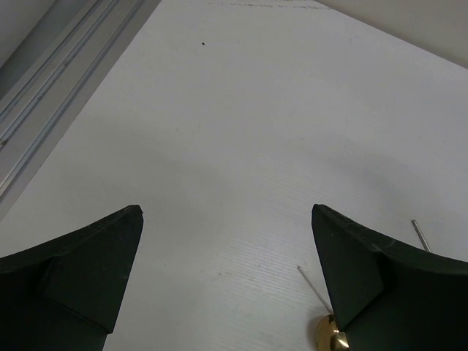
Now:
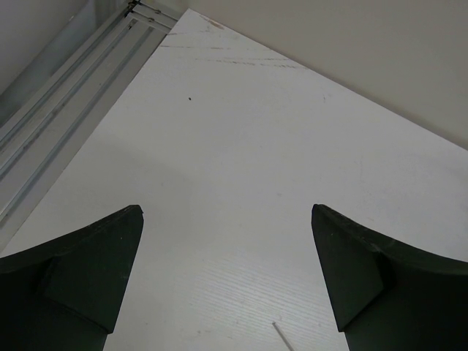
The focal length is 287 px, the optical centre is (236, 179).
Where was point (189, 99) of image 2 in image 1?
[203, 44]
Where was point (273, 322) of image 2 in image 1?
[297, 266]
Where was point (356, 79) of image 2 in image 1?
[387, 16]
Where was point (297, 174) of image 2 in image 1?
[321, 118]
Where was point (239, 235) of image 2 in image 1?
[259, 179]
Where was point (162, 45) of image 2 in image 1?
out of view
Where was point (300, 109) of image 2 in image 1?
[323, 51]
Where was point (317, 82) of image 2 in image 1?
[342, 23]
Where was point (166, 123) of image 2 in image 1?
[179, 69]
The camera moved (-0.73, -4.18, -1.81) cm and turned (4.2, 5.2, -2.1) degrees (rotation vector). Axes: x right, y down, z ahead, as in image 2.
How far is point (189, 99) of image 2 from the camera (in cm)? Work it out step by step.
Match in image 1: (203, 44)
Lens distortion: small
Corrected for the turn = (203, 44) rotated by (-4.2, -5.2, 2.1) degrees = (182, 66)
Disparity in y = 66 - 99 = -33 px
Pixels from centre = 66 - 179 = -113 px
Depth = (focal length × move down - pixels from centre × move ahead) / disparity = (287 × (-4.18) - (-113) × (-1.81)) / (-33) = (-1199.66 - 204.53) / (-33) = -1404.19 / (-33) = 42.6 cm
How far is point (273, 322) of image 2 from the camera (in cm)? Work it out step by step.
Match in image 1: (297, 266)
Lens distortion: small
Corrected for the turn = (297, 266) rotated by (-4.2, -5.2, 2.1) degrees = (268, 290)
Disparity in y = 290 - 322 = -32 px
Pixels from centre = 290 - 179 = 111 px
Depth = (focal length × move down - pixels from centre × move ahead) / disparity = (287 × (-4.18) - 111 × (-1.81)) / (-32) = (-1199.66 - (-200.91)) / (-32) = -998.75 / (-32) = 31.2 cm
